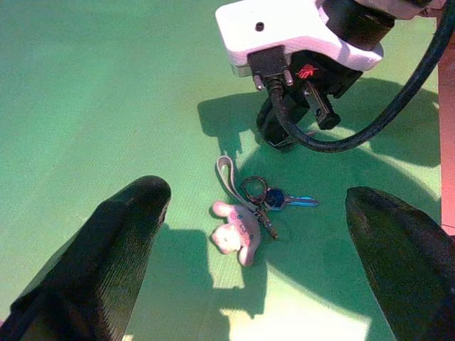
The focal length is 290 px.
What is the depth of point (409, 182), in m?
0.252
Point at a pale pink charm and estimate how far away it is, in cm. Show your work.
Position in the image: (239, 234)
Opposite edges: (225, 253), (243, 206)
Size in the image = √((243 - 225)² + (253 - 206)²) = 50 px
Actual size ≈ 3.9 cm
Depth = focal length × actual size / size in the image = 290 × 3.9 / 50 = 22.6 cm
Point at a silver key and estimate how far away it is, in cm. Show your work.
Position in the image: (277, 200)
Opposite edges: (265, 198), (313, 198)
Size in the image = 313 - 265 = 48 px
Actual size ≈ 4.1 cm
Depth = focal length × actual size / size in the image = 290 × 4.1 / 48 = 24.8 cm
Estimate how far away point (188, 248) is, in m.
0.229
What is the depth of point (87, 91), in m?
0.324
